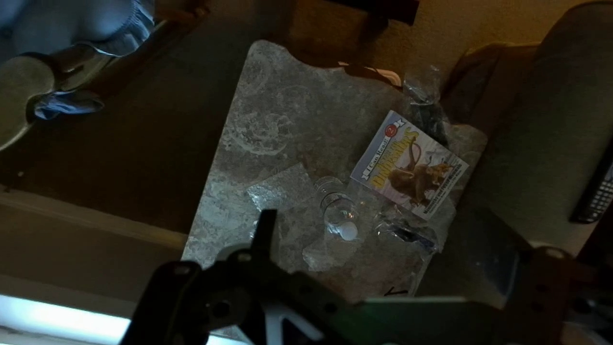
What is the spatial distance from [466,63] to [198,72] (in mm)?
919

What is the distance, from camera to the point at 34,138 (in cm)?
117.6

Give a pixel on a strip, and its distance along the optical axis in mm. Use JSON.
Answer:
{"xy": [61, 317], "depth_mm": 837}

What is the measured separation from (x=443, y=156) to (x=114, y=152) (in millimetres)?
1069

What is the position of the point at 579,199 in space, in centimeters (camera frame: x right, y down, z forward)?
(51.2, 5.2, 65.9)

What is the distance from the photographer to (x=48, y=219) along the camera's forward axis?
3.899 feet

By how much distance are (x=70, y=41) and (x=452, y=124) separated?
773 mm

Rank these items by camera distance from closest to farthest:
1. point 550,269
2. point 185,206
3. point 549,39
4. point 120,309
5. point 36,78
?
point 550,269, point 36,78, point 549,39, point 120,309, point 185,206

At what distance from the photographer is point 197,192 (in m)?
1.301

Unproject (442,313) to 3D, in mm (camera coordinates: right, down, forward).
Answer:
(35, 36, 91)

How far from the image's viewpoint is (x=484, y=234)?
146mm

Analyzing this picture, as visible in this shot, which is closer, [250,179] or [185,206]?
[250,179]

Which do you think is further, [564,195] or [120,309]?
[120,309]

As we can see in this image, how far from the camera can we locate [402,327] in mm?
82

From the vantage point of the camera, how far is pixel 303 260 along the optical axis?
2.596ft

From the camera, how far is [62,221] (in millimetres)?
1204

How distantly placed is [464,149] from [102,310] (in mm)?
926

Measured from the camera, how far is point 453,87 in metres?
1.240
